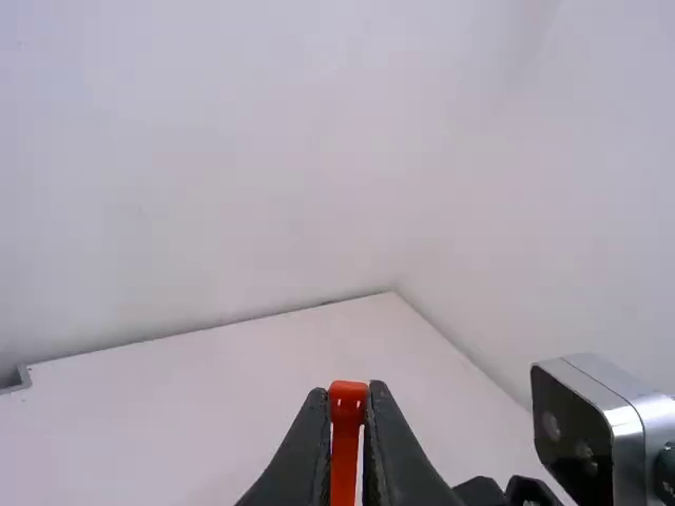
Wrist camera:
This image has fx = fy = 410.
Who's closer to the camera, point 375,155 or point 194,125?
That's point 194,125.
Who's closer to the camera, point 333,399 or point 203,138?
That's point 333,399.
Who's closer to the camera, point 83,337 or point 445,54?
That's point 83,337.
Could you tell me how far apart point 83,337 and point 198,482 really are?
I'd say 234 millimetres.
